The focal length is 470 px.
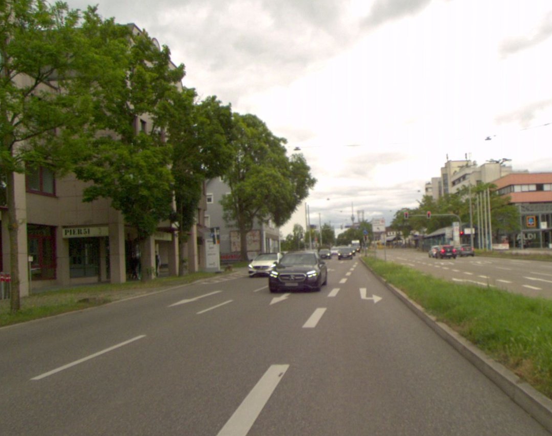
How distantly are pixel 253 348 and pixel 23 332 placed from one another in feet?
20.0

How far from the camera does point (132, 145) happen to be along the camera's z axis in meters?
23.9

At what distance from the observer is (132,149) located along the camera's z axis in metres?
22.1

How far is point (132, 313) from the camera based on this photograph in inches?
540

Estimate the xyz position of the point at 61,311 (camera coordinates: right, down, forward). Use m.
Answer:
(-5.75, 2.63, 13.65)

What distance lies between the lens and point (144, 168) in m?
20.5

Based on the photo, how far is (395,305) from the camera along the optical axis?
41.4ft

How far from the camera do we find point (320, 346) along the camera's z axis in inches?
309

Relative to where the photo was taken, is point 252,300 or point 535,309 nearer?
point 535,309

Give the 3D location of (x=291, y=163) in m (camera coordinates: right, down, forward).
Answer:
(1.87, -5.18, 46.14)

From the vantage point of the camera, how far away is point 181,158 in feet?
86.1

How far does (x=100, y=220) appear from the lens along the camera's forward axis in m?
26.6

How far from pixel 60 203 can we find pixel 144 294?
10820 millimetres

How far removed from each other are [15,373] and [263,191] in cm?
3520

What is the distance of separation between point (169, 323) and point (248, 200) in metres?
35.4

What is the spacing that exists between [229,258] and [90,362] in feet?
161

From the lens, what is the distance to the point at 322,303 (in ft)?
46.4

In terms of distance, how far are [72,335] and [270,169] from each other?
3388cm

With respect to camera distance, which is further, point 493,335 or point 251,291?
point 251,291

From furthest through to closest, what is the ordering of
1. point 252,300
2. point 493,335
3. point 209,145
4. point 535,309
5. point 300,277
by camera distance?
point 209,145 → point 300,277 → point 252,300 → point 535,309 → point 493,335

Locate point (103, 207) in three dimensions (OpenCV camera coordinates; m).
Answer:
(-8.94, -0.48, 26.63)

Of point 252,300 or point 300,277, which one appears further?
point 300,277

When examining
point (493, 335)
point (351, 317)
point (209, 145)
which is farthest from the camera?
point (209, 145)
